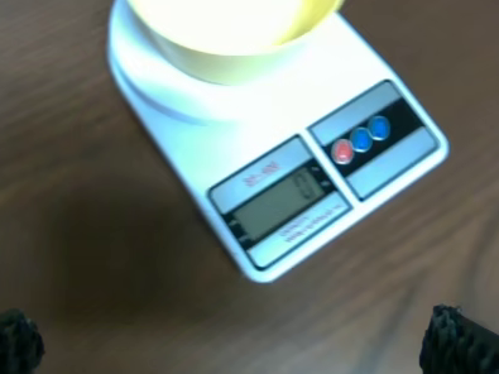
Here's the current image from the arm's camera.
Question: How deep is the display relative to the fingertips, in the gripper's pointing direction?
Answer: 14.4 centimetres

Question: Up or down, in the image from the gripper's camera, to point the fingers at the yellow scoop?
Answer: Up

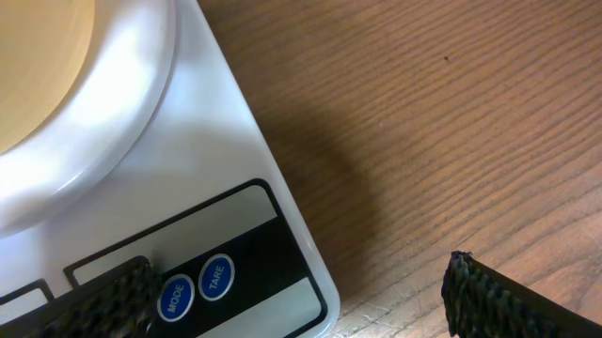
Question: How deep is the white scale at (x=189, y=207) relative to the fingertips, in the gripper's pointing direction?
Answer: 1.3 centimetres

Question: Up or down, in the image from the gripper's camera, to point the fingers at the white scale?
Answer: Up

